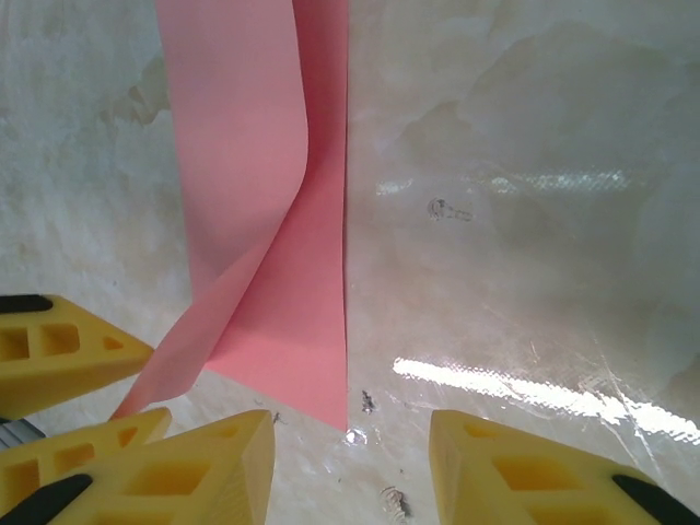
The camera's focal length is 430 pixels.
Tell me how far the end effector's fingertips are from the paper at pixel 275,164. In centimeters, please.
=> Around 11.0 centimeters to the paper at pixel 275,164.
